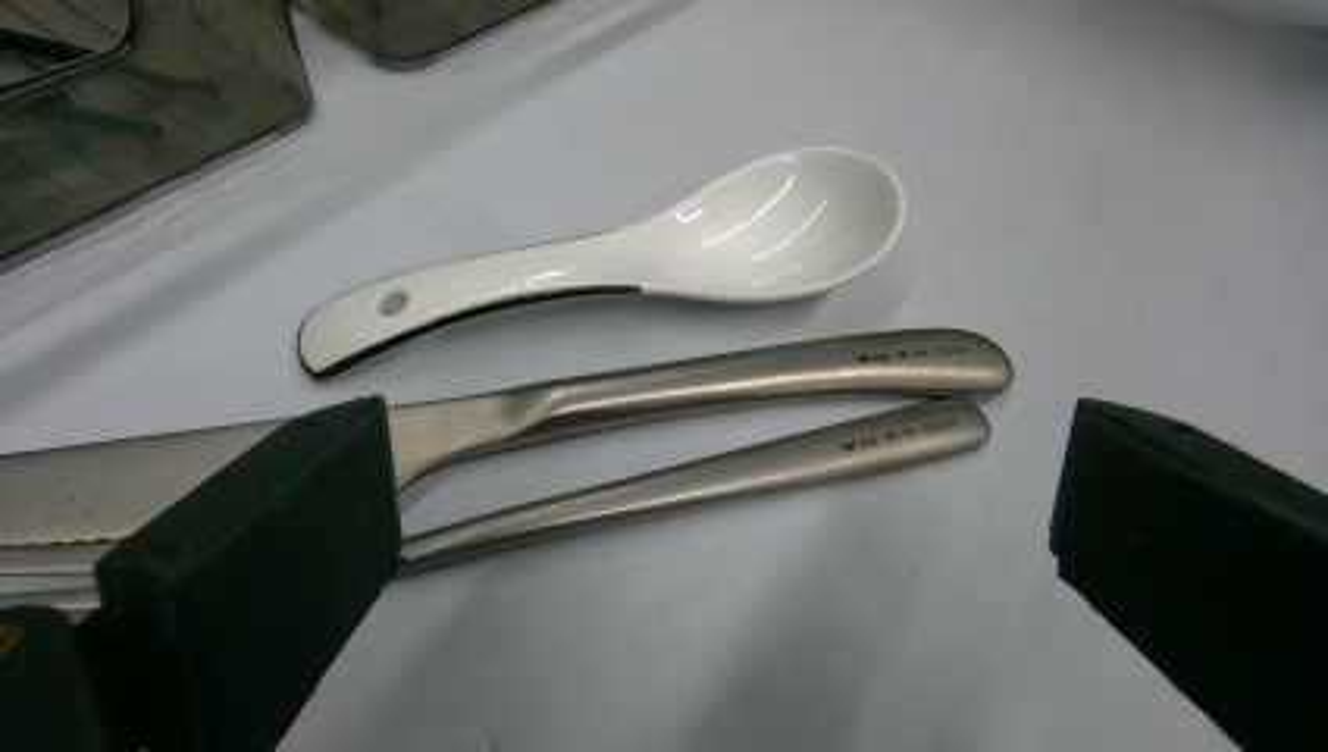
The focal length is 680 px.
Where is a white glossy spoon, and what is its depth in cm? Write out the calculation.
Location: (787, 227)
Edge pixels: (298, 348), (903, 197)
Span in the image = sqrt((903 - 298)**2 + (348 - 197)**2) = 624 px
True span ~ 13.5 cm
Distance from the camera = focal length * true span / span in the image = 680 * 13.5 / 624 = 14.7 cm
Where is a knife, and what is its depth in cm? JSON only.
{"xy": [79, 493], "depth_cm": 10.7}
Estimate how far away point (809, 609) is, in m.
0.121
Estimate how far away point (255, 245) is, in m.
0.150
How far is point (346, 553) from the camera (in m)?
0.072
